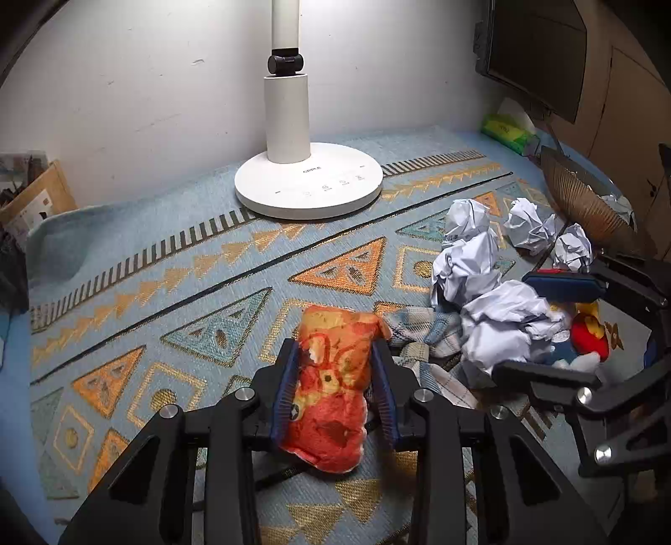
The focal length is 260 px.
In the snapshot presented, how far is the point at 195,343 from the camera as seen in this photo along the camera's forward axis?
0.453 ft

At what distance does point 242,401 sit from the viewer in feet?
0.241

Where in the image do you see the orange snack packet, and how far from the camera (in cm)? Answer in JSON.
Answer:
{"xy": [331, 386], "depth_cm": 10.4}

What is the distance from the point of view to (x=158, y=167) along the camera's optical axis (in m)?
0.229

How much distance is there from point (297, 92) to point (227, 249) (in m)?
0.164

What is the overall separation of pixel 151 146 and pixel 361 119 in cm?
29.4

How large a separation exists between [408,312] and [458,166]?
0.948 feet

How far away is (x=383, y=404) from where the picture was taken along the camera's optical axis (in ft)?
0.278

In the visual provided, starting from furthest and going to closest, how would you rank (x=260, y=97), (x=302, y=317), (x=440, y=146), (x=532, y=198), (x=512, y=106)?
(x=512, y=106) → (x=440, y=146) → (x=532, y=198) → (x=260, y=97) → (x=302, y=317)

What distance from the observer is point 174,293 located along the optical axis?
0.161 metres

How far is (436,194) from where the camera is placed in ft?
0.831

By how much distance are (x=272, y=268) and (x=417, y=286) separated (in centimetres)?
10.2

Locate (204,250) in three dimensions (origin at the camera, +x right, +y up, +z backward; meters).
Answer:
(-0.104, 0.024, -0.190)

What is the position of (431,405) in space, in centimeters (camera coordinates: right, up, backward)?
(3.1, -4.0, -7.0)

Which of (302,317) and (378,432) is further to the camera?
(302,317)

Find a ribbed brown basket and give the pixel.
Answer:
(583, 197)

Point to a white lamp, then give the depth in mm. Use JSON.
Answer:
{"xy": [308, 185], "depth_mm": 224}

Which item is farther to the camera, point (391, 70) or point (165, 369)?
point (391, 70)

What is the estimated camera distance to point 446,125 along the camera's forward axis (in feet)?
1.393

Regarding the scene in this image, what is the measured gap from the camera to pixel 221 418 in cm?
6.4
